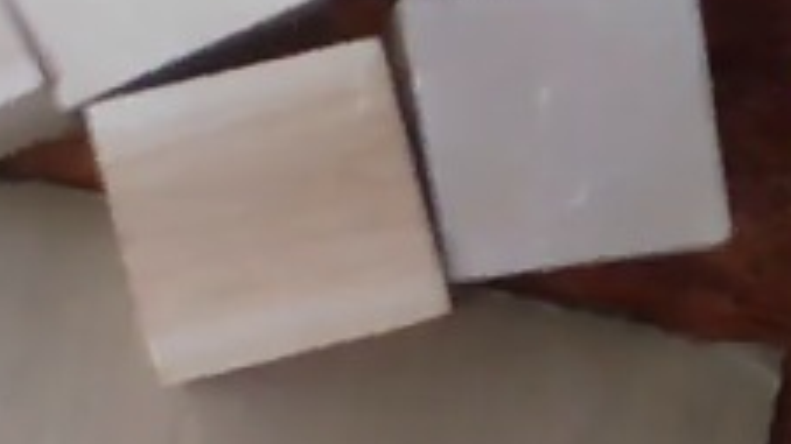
Q1. To keep the small block near (558, 61) from colliding with the tiny wooden cube near (253, 155), which sideways direction in the image should it not be moved, right or left?
A. left
B. right
A1. A.

Q2. If the small block near (558, 61) were nudged away from the picture's centre line, which way would it travel, left or right?
A. left
B. right
A2. B.

Q3. Scanning the photo from top to bottom, do you reach the small block near (558, 61) after the tiny wooden cube near (253, 155)?
A. no
B. yes
A3. A.

Q4. Would rotating the camera to the left push the tiny wooden cube near (253, 155) further from the centre of view?
A. no
B. yes
A4. A.

